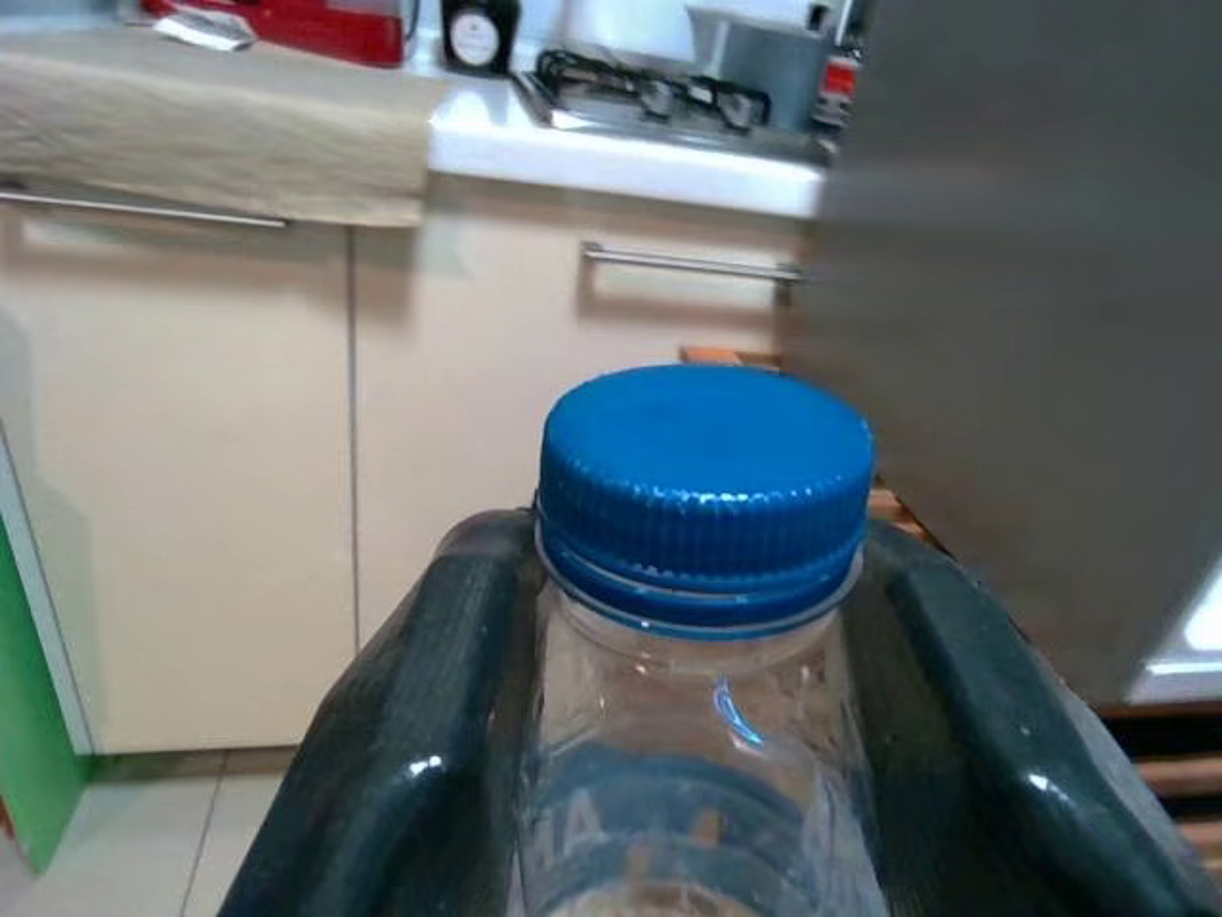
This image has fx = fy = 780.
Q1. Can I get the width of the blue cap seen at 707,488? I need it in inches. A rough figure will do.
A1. Approximately 1 in.

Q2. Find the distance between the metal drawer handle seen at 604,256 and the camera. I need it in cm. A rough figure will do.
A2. Approximately 65 cm.

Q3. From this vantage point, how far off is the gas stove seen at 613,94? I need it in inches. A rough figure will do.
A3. Approximately 31 in.

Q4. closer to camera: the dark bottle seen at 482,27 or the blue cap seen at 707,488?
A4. The blue cap.

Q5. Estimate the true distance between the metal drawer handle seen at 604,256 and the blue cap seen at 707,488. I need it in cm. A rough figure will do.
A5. Approximately 61 cm.

